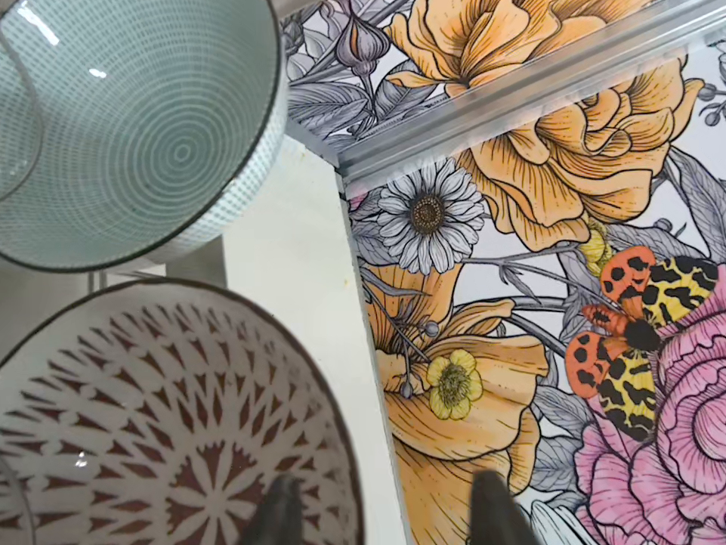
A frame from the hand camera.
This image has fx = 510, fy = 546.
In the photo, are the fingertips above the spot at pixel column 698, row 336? No.
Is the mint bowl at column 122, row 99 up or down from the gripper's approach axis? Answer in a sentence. To aim directly at the mint bowl at column 122, row 99, the end effector must shift, in its own frame, up.
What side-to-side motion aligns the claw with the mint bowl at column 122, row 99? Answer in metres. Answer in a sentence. The side offset from the fingertips to the mint bowl at column 122, row 99 works out to 0.092 metres to the left.
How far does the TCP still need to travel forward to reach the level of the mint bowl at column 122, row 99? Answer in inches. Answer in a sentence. Ignoring sideways offset, the mint bowl at column 122, row 99 is ahead of the fingertips along the gripper's pointing direction by 4.7 inches.
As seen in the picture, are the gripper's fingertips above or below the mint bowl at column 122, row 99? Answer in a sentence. The gripper's fingertips appear below the mint bowl at column 122, row 99 in the picture.
